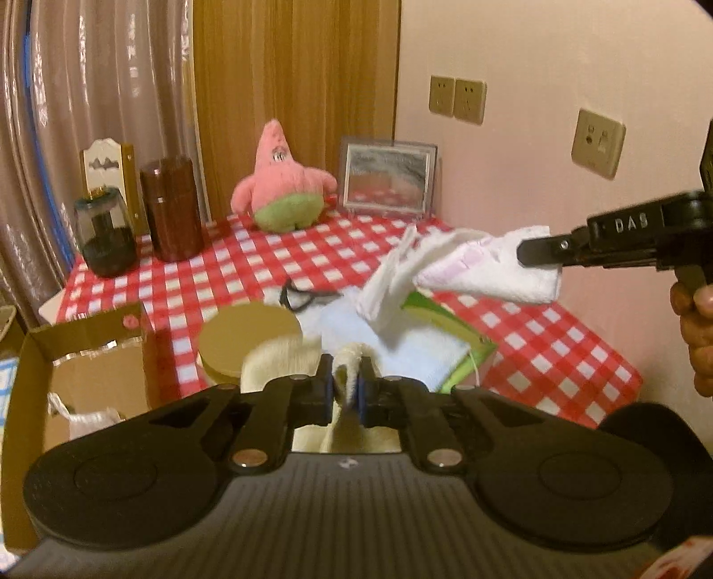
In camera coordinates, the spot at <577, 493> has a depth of 3.9 cm.
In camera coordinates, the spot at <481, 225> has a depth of 66.9 cm.
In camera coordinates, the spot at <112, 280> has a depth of 54.6 cm.
